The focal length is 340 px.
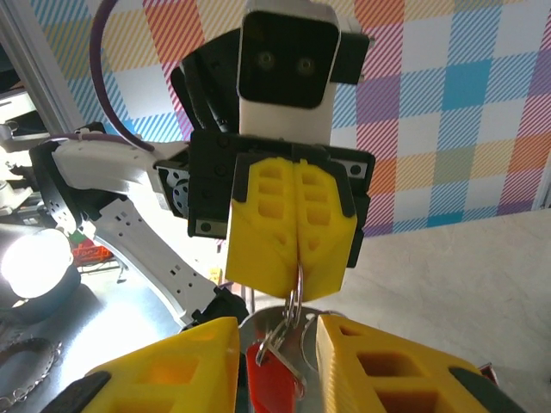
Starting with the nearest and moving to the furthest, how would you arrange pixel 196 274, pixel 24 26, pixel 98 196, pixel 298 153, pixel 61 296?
pixel 298 153
pixel 98 196
pixel 196 274
pixel 24 26
pixel 61 296

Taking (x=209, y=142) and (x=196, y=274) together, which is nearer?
(x=209, y=142)

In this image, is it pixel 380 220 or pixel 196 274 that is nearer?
pixel 196 274

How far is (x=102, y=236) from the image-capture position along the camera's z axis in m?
0.442

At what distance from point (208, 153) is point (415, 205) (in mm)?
737

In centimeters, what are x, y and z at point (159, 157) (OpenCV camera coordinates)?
(-10.9, -5.0, 33.0)

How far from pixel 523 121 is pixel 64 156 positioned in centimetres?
85.0

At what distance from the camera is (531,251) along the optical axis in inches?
26.14

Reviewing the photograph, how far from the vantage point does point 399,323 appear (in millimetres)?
573

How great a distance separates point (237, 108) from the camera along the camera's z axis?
0.768 ft

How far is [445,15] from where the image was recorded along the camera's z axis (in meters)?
0.590

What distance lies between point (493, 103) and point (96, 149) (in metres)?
0.734

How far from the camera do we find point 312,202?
0.137 meters

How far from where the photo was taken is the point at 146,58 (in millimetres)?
597

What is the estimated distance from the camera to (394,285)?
646mm

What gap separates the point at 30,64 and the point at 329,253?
668mm

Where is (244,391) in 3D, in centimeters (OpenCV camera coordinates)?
(-4.0, 27.7, 50.5)
